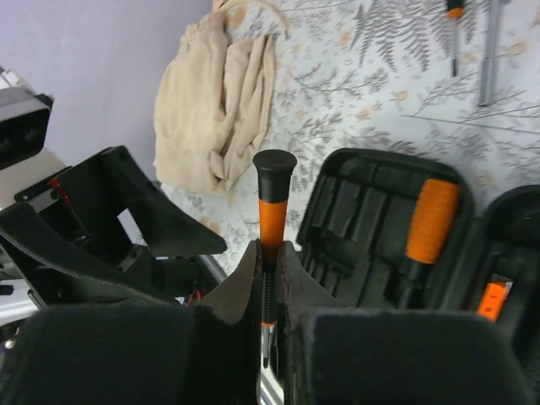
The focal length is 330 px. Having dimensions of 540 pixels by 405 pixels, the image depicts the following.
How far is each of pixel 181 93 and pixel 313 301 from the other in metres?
0.555

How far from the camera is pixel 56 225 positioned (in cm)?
23.1

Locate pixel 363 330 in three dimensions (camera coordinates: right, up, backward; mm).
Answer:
(9, -12, -32)

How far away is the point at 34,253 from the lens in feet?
0.600

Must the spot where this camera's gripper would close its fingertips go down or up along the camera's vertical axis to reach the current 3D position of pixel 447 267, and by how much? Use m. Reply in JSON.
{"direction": "down", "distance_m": 0.025}

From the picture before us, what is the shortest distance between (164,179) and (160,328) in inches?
25.66

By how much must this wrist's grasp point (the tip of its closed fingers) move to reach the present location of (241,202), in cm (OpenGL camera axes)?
(-4.4, 2.5, -32.9)

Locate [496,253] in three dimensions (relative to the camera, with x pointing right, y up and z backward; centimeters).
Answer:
(14.5, -3.1, -21.2)

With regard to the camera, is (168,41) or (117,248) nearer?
(117,248)

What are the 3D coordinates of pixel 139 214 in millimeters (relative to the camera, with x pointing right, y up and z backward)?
(-111, -7, -274)

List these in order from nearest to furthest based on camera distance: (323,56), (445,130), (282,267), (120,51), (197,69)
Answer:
(282,267), (445,130), (323,56), (197,69), (120,51)

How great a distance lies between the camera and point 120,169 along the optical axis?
0.257 metres

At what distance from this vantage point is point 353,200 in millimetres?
300

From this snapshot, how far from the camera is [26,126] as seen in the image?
0.204 m

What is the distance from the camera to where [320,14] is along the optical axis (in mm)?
391

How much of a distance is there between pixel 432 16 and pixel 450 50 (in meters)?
0.040

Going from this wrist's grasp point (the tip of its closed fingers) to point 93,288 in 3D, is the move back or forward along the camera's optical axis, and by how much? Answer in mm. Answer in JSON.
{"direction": "forward", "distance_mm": 57}

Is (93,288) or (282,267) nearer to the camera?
(282,267)

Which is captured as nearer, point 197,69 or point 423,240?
point 423,240

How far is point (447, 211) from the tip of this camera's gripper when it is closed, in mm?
152

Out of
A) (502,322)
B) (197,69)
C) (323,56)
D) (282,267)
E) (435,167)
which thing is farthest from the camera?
(197,69)

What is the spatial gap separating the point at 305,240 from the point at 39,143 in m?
0.237

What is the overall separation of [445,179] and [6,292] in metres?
0.534

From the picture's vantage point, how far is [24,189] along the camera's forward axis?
217 millimetres

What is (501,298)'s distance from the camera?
205 millimetres

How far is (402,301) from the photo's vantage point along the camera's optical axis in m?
0.256

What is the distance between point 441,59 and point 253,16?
1.073ft
